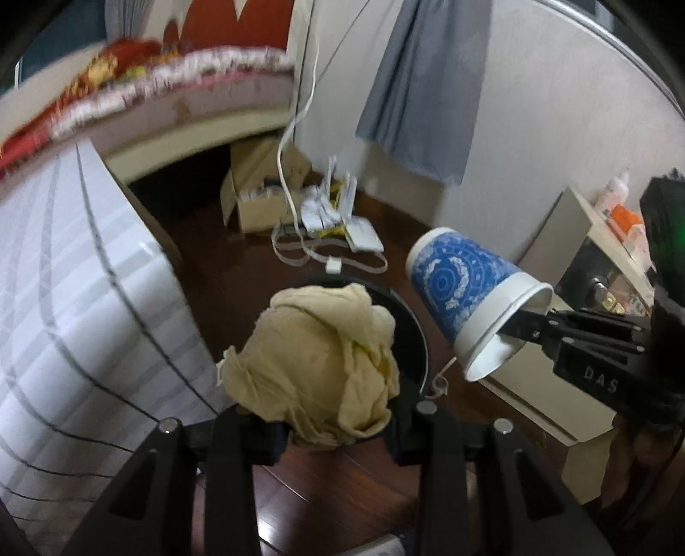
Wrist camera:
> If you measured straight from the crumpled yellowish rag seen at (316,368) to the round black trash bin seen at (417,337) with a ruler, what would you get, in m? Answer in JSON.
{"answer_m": 0.299}
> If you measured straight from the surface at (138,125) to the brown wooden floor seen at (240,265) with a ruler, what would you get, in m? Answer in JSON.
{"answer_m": 0.491}
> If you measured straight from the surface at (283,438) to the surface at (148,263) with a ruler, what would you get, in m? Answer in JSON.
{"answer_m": 0.105}
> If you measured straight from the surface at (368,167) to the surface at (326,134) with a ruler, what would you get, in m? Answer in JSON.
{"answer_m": 0.207}
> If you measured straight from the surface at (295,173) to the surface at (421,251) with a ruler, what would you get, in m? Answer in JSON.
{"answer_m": 0.750}
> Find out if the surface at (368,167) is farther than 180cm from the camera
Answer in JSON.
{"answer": false}
